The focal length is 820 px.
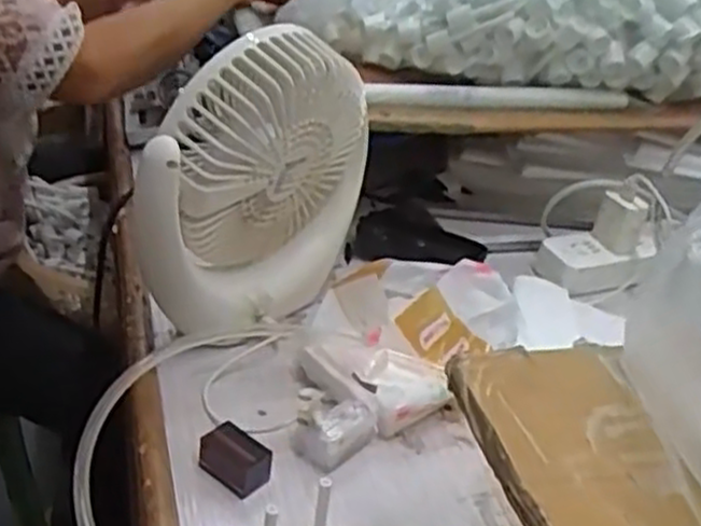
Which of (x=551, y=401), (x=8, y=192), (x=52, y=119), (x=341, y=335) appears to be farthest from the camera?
(x=52, y=119)

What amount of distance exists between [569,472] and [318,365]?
25.7 cm

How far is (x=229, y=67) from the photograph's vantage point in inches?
20.07

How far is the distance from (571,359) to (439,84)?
15.74 inches

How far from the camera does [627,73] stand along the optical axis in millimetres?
751

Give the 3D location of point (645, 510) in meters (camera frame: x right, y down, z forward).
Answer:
(0.109, 0.092, 0.310)

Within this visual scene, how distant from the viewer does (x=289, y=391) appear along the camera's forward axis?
0.556 m

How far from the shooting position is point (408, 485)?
19.86 inches

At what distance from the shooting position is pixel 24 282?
0.950 metres

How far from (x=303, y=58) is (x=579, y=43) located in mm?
309

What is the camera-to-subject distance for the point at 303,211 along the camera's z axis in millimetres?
621

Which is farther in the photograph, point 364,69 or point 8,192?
point 8,192

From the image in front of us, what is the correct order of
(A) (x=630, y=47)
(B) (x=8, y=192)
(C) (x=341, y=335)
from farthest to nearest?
(B) (x=8, y=192) → (A) (x=630, y=47) → (C) (x=341, y=335)

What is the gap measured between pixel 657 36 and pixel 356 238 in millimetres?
311

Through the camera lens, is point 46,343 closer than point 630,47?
No

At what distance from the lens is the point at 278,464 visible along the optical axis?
494 millimetres

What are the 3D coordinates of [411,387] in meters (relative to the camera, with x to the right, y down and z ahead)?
(0.041, 0.084, 0.552)

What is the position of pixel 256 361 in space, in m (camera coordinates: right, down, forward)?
(-0.068, 0.071, 0.586)

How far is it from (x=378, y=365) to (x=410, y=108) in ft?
0.889

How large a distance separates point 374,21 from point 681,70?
0.277 m

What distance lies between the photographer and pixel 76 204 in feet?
3.349

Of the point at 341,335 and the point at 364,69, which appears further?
the point at 364,69

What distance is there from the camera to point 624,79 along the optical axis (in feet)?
2.481
